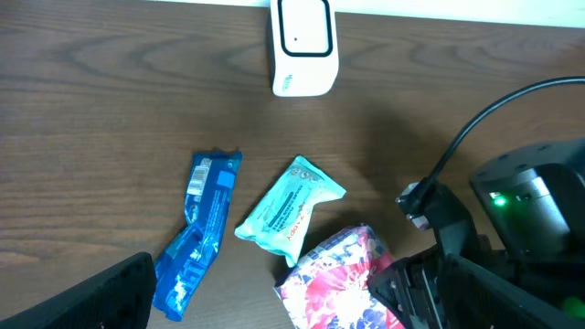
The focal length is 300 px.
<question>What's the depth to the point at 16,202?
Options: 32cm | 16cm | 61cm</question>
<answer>32cm</answer>
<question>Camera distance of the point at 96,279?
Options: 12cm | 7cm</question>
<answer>7cm</answer>
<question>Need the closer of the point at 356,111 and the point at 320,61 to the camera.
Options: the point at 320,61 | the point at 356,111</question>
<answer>the point at 320,61</answer>
